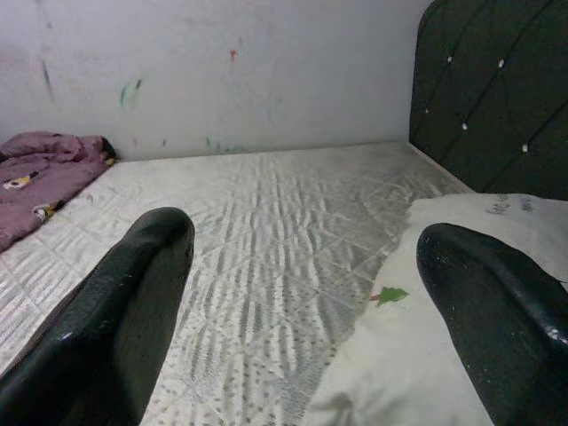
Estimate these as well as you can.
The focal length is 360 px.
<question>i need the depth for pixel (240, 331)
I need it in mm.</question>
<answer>about 613 millimetres</answer>
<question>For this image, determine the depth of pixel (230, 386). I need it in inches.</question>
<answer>about 20.4 inches</answer>
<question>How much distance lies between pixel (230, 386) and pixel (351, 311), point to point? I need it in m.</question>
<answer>about 0.242 metres</answer>
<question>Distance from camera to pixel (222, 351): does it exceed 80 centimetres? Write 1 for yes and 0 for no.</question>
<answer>0</answer>
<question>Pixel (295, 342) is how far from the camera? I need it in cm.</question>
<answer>about 58.4 centimetres</answer>
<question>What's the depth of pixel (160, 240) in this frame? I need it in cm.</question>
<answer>about 8.1 centimetres</answer>
